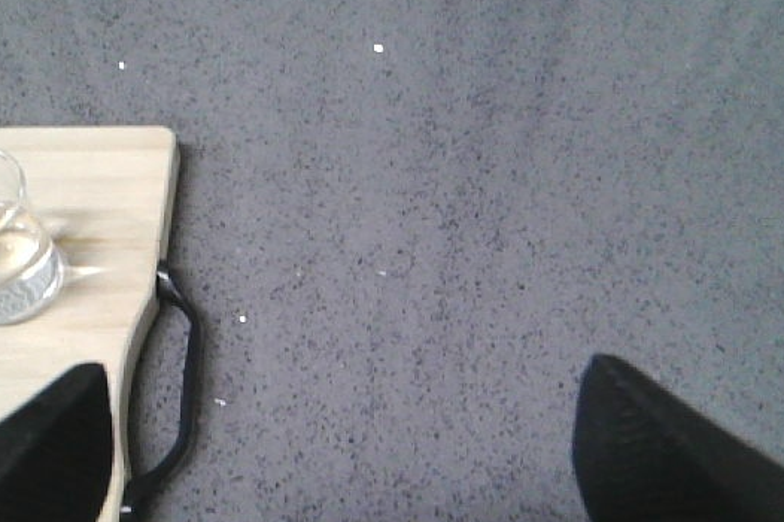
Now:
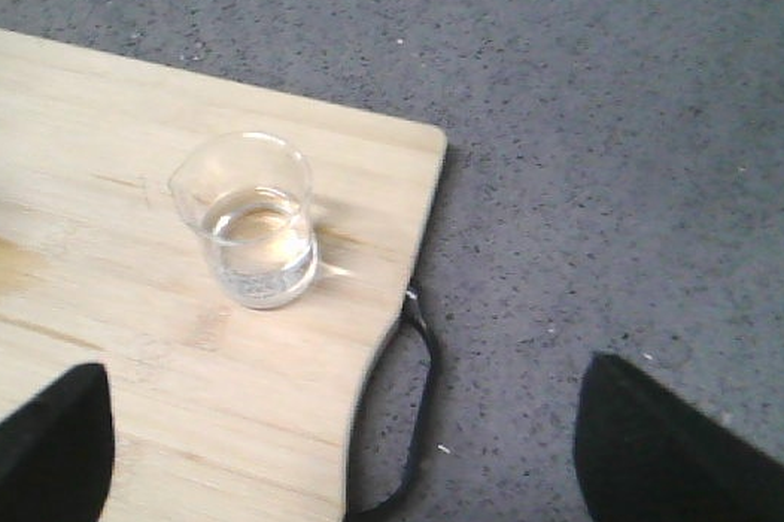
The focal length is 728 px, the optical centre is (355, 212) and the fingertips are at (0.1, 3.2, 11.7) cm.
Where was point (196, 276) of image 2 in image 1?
out of view
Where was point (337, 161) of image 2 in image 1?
[70, 176]
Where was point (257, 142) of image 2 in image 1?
out of view
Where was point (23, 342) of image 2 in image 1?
out of view
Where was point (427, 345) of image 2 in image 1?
[187, 316]
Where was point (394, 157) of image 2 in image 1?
[126, 160]
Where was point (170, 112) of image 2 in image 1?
out of view
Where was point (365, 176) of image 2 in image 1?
[101, 182]
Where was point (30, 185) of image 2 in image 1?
out of view
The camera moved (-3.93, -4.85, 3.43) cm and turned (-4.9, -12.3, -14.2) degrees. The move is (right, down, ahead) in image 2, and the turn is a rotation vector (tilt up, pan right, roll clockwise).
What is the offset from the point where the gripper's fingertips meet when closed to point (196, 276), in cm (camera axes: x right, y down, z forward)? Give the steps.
In image 1: out of view, so can't triangulate
Depth by eye ≈ 30.6 cm
Right of the camera = (x − centre x) × depth ÷ focal length = (196 − 355) × 30.6 ÷ 728 = -6.7 cm
Down from the camera = (y − centre y) × depth ÷ focal length = (276 − 212) × 30.6 ÷ 728 = 2.7 cm
Offset = (right, down, depth) − fingertips = (-6.7, 2.7, 30.6) − (0.1, 3.2, 11.7) = (-6.8, -0.5, 18.9) cm
Between the fingers? no
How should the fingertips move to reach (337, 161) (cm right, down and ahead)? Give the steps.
In image 1: (70, 176)
Lens distortion: small
With the camera's turn undone = (70, 176) rotated by (4.9, 12.3, 14.2) degrees = (259, 70)
Disparity in y = 70 − 161 = -91 px
Pixels from centre = 70 − 212 = -142 px
Depth = (focal length × move down − pixels from centre × move ahead) ÷ disparity = (728 × (-4.85) − (-142) × 3.43) ÷ (-91) = (-3530.8 − (-487.06)) ÷ (-91) = -3043.74 ÷ (-91) = 33.4 cm
Right of the camera = (x − centre x) × depth ÷ focal length = (337 − 355) × 33.4 ÷ 728 = -0.8 cm
Down from the camera = (y − centre y) × depth ÷ focal length = (161 − 212) × 33.4 ÷ 728 = -2.3 cm
Offset = (right, down, depth) − fingertips = (-0.8, -2.3, 33.4) − (0.1, 3.2, 11.7) = (-0.9, -5.5, 21.7) cm
Between the fingers? no
